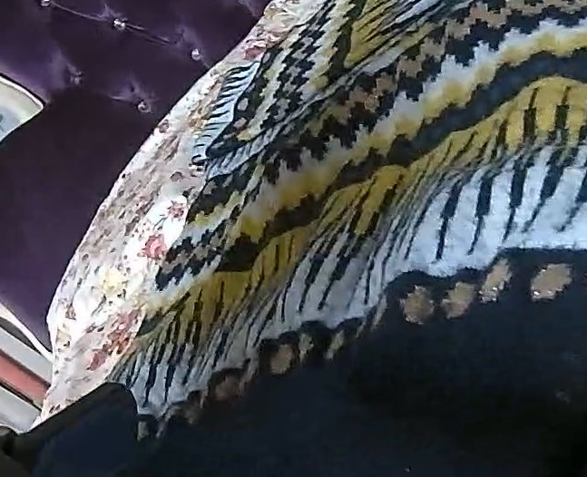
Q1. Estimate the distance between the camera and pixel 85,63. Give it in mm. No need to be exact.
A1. 907 mm

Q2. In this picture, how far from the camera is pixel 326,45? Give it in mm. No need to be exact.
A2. 452 mm

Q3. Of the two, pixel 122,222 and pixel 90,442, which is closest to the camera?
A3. pixel 90,442

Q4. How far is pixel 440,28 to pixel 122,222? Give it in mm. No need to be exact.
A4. 458 mm

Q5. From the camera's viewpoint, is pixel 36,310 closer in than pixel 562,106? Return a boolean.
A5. false

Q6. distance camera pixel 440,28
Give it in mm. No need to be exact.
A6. 297 mm

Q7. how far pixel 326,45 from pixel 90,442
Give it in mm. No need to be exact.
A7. 384 mm

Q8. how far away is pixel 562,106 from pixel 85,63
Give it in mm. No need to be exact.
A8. 823 mm

